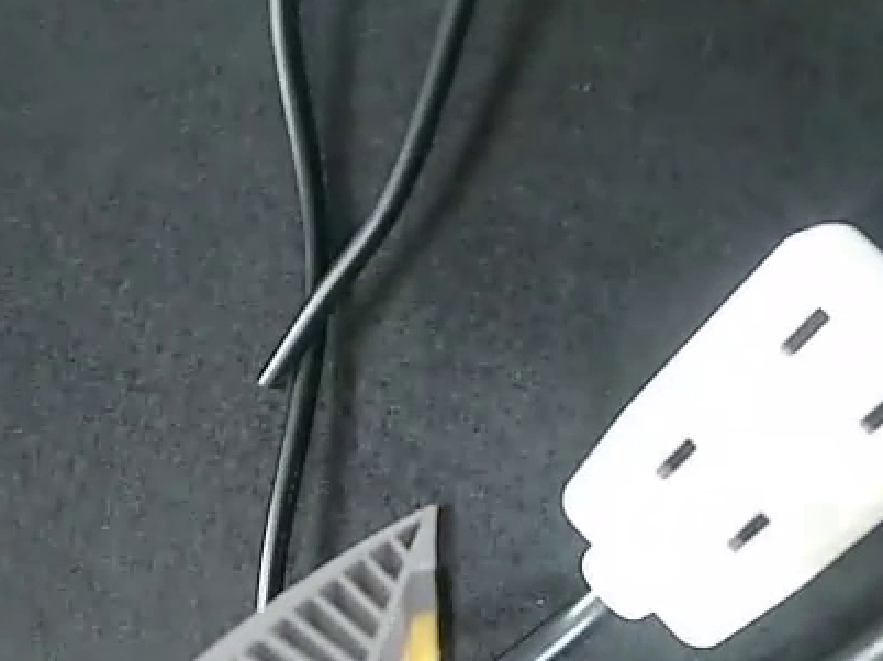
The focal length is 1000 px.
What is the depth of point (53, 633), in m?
0.19
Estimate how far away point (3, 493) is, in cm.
18.8
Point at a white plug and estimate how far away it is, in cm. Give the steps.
Location: (833, 387)
Edge pixels: (674, 358), (861, 537)
Size in the image = sqrt((861 - 674)^2 + (537 - 358)^2) = 259 px
Real size: about 2.7 cm
Depth = focal length * real size / size in the image = 1000 * 2.7 / 259 = 10.4 cm
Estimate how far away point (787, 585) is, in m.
0.11
